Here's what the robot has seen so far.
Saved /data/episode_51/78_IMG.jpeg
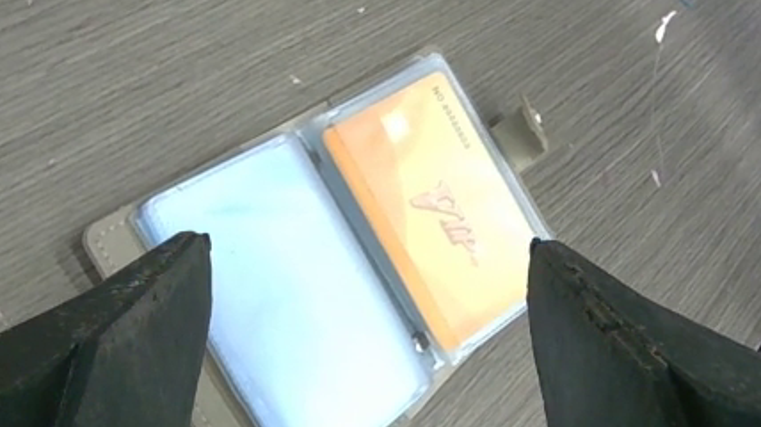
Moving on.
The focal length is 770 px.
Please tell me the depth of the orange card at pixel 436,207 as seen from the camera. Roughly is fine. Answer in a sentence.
It's about 26 cm away.

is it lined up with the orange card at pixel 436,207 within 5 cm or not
nope

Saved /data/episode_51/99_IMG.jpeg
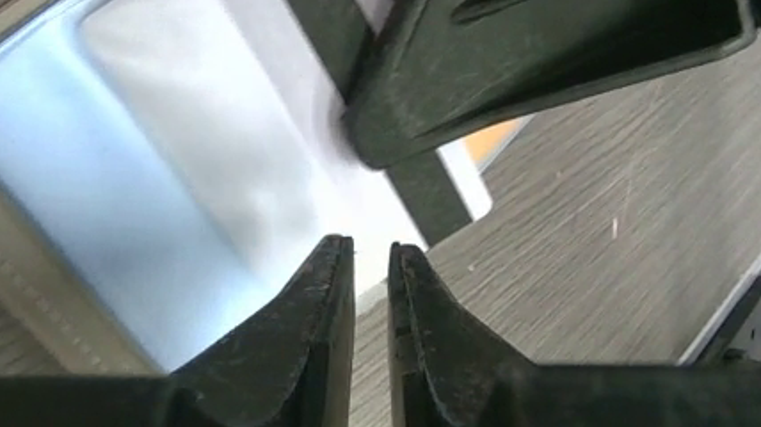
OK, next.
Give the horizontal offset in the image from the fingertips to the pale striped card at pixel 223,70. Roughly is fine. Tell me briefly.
About 3 cm left.

